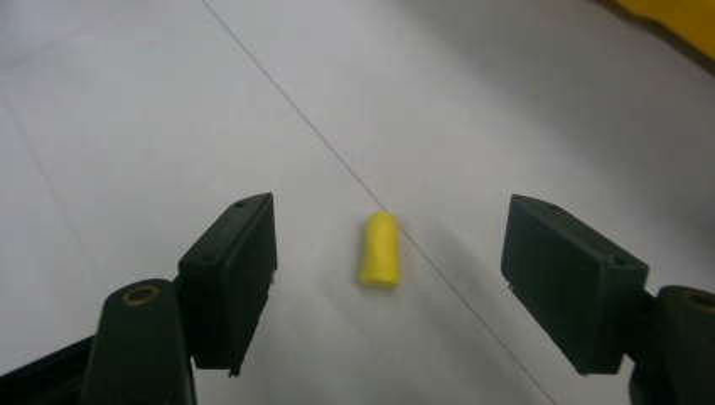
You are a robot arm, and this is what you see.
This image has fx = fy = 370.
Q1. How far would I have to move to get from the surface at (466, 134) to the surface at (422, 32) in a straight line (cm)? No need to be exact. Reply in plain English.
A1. About 5 cm.

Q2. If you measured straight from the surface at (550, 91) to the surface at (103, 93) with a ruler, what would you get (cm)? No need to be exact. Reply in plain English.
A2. Straight line: 18 cm.

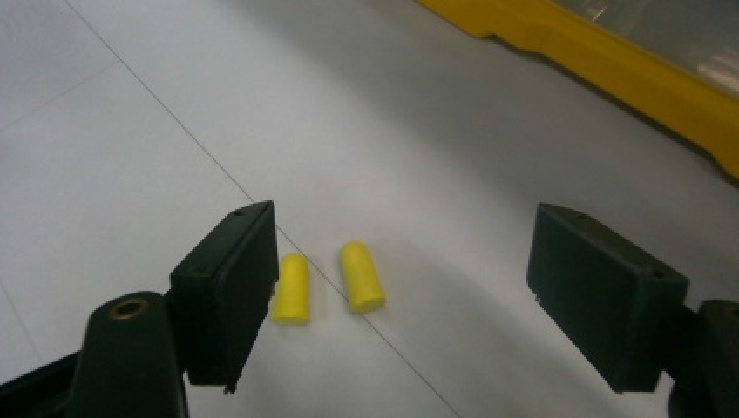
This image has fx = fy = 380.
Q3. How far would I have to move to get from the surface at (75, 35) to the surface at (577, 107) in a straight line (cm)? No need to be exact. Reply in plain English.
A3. About 26 cm.

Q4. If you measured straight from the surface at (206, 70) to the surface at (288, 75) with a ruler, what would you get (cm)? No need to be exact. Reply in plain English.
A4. Straight line: 4 cm.

